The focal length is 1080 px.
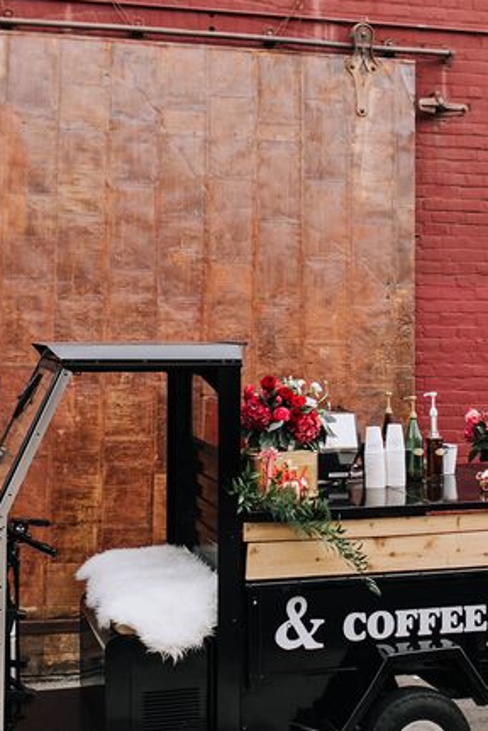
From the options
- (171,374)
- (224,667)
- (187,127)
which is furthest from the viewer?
(187,127)

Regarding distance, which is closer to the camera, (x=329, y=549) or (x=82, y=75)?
(x=329, y=549)

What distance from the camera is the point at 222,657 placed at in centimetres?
444

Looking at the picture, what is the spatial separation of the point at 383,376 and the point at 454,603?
218cm

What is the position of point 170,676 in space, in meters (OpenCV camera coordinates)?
(-0.30, 1.25, 4.42)

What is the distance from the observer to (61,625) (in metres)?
5.70

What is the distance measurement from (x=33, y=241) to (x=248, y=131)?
147cm

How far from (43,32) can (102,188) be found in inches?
39.5

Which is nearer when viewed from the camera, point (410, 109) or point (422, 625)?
point (422, 625)

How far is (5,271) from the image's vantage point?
623 centimetres

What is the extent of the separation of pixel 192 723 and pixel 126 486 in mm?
2097

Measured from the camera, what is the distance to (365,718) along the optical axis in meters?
4.57

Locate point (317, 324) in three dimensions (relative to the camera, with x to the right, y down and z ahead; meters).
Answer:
(0.45, -0.26, 6.61)

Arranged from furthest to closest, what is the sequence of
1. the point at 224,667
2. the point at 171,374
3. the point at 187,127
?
the point at 187,127 > the point at 171,374 > the point at 224,667

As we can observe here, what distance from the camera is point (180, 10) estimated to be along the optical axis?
21.5 feet

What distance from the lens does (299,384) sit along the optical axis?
4.74 metres

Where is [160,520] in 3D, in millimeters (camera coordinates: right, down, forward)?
(-484, 891, 6291)

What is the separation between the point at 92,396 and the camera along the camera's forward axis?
6.35 metres

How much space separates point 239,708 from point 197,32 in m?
3.98

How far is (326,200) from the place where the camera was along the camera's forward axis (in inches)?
262

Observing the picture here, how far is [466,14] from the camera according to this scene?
6.97 metres

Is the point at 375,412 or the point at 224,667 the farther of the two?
the point at 375,412

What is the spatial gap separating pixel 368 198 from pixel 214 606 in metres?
3.13
